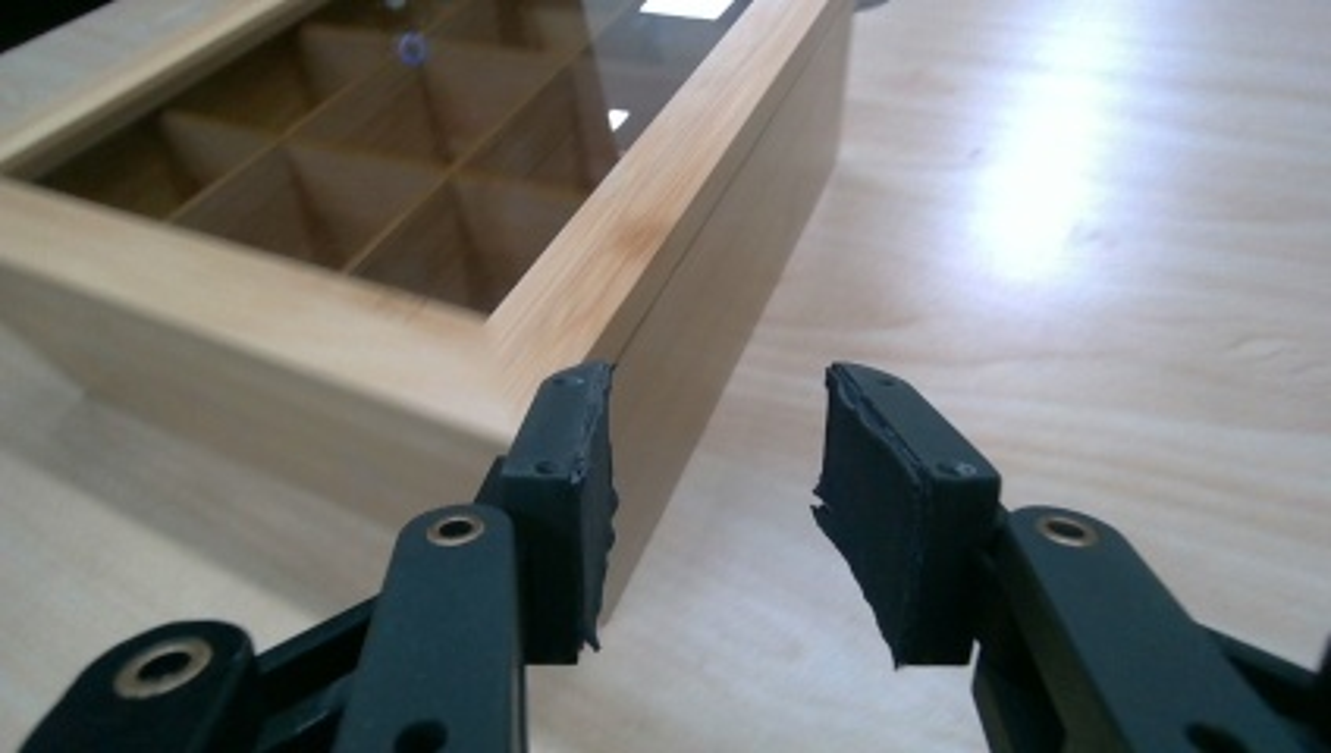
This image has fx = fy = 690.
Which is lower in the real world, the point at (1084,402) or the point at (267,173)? point at (1084,402)
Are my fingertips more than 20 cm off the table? no
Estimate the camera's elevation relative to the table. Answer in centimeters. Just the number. 17.6
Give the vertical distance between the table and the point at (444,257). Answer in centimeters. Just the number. 5.0
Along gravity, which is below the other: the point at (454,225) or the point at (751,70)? point at (454,225)
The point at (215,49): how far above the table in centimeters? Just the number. 7.7
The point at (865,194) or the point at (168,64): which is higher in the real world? point at (168,64)
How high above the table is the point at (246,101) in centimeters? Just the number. 5.8
